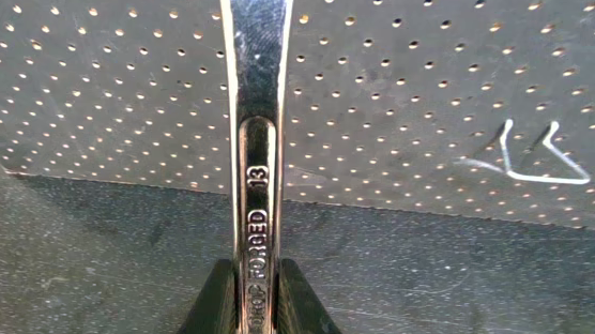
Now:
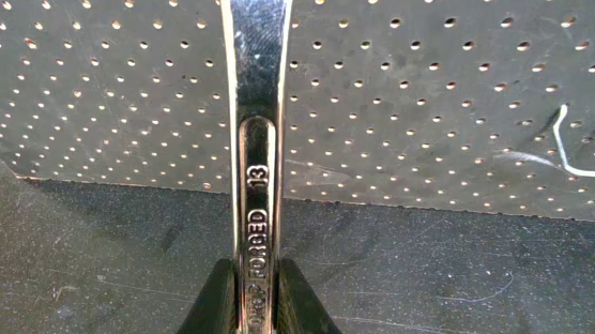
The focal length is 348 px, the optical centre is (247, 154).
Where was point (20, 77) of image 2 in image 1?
[22, 76]
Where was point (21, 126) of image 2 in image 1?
[17, 122]
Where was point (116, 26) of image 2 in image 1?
[119, 33]
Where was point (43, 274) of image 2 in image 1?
[32, 266]
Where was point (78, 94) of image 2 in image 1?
[77, 94]
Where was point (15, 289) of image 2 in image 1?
[4, 280]
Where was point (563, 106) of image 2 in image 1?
[508, 120]
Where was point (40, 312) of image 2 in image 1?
[29, 301]
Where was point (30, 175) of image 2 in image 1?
[20, 170]
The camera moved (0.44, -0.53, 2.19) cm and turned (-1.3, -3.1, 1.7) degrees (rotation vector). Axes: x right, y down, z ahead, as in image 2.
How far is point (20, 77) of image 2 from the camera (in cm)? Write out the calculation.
Same point in image 1: (22, 76)
Lens distortion: small
With the camera's turn undone = (22, 76) rotated by (1.3, 3.1, -1.7) degrees = (45, 77)
Shift in x = 45 − 20 = 25 px
Pixels from centre = 45 − 247 = -202 px
Depth = (focal length × move right − pixels from centre × move ahead) ÷ shift = (348 × 0.44 − (-202) × 2.19) ÷ 25 = (153.12 − (-442.38)) ÷ 25 = 595.5 ÷ 25 = 23.8 cm
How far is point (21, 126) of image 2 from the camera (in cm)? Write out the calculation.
Same point in image 1: (17, 122)
Lens distortion: small
With the camera's turn undone = (17, 122) rotated by (1.3, 3.1, -1.7) degrees = (42, 122)
Shift in x = 42 − 21 = 21 px
Pixels from centre = 42 − 247 = -205 px
Depth = (focal length × move right − pixels from centre × move ahead) ÷ shift = (348 × 0.44 − (-205) × 2.19) ÷ 21 = (153.12 − (-448.95)) ÷ 21 = 602.07 ÷ 21 = 28.7 cm
